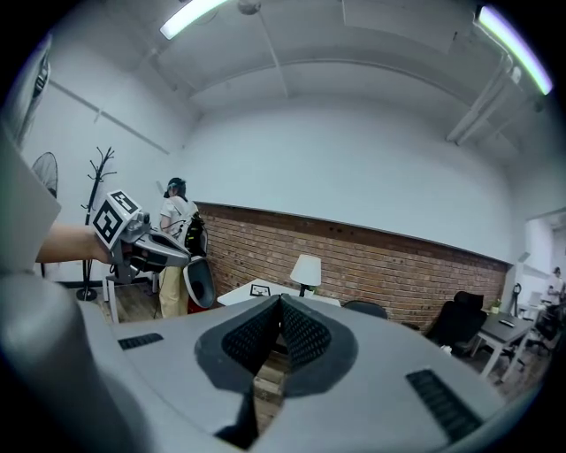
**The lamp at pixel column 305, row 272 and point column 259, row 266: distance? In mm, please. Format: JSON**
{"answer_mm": 621}

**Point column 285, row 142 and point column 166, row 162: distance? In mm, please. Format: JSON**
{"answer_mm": 1935}

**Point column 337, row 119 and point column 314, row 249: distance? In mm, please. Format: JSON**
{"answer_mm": 1399}

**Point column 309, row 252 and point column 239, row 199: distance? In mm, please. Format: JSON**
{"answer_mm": 876}

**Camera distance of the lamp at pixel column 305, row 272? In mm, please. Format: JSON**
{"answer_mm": 825}

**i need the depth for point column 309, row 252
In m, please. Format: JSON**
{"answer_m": 1.201}

